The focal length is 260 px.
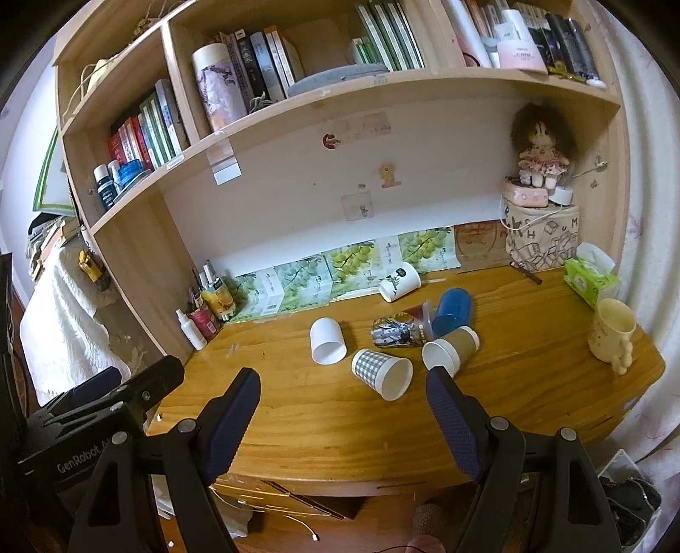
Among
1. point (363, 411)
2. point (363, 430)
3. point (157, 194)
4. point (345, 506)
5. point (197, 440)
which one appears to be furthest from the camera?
point (345, 506)

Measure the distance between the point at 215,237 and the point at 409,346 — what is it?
62.5cm

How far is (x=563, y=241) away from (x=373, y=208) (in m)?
0.514

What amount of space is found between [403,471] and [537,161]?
0.682 meters

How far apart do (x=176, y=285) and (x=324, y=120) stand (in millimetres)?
608

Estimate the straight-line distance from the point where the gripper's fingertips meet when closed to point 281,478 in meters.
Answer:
0.323

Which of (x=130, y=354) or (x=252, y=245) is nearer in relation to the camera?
(x=130, y=354)

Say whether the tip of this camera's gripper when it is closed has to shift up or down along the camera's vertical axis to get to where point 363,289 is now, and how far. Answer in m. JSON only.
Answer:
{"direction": "up", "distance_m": 0.067}

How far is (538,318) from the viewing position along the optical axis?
0.427 meters

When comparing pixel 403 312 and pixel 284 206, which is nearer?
pixel 403 312

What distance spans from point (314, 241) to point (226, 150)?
355mm

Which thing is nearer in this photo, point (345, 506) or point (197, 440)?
point (197, 440)

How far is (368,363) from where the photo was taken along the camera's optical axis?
406 millimetres

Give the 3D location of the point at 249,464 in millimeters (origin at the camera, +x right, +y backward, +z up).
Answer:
(-159, -356, -274)

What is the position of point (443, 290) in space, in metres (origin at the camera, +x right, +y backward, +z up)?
(0.239, -0.598, 0.024)

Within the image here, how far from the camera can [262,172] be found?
595 mm

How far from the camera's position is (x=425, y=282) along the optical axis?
0.644 meters

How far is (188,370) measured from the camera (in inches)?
23.98

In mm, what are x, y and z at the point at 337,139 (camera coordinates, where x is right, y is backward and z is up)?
(-17, -540, 384)

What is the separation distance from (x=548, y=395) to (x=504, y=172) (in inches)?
21.73

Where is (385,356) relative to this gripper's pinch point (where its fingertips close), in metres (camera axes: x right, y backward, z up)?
(0.064, -0.274, -0.052)

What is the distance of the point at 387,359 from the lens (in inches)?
15.54

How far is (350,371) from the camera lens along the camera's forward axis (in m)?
0.478

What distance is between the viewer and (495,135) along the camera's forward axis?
19.07 inches

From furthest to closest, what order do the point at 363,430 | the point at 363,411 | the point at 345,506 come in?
the point at 345,506
the point at 363,411
the point at 363,430

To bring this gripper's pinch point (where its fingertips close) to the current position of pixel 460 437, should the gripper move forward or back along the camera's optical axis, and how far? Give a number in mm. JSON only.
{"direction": "back", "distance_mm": 54}

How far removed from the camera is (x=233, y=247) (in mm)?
722
